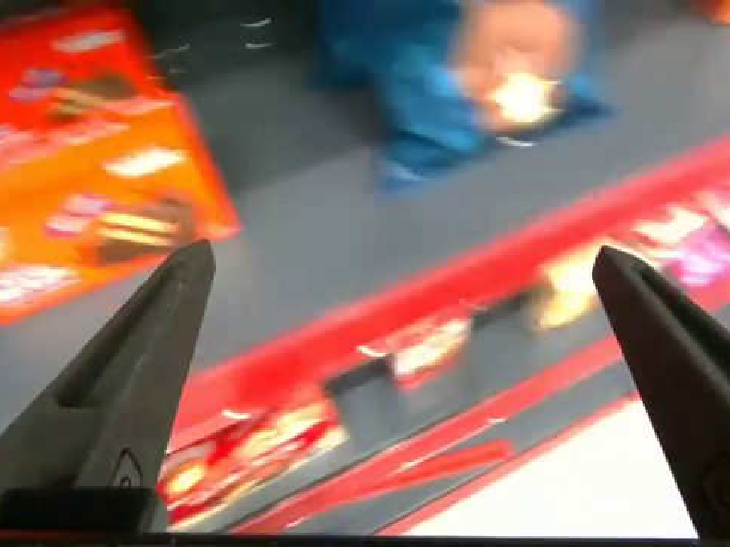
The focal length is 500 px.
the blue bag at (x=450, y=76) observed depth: 340 millimetres.
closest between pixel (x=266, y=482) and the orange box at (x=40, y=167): The orange box at (x=40, y=167).
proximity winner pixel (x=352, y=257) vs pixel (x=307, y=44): Pixel (x=352, y=257).
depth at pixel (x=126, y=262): 369 millimetres.
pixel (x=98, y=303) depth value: 360 millimetres.
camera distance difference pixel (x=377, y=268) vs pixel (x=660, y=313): 260 millimetres.
